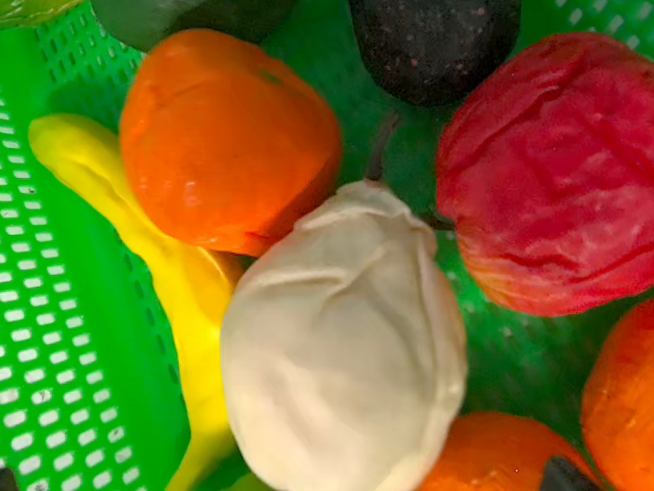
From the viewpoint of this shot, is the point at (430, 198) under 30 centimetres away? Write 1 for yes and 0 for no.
1
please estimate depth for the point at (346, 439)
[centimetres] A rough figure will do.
14 centimetres.
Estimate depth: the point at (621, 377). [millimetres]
167 millimetres.
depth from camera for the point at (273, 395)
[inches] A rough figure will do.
6 inches.
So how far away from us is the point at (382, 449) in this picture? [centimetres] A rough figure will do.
15 centimetres.
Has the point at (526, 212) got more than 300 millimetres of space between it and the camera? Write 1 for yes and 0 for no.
0
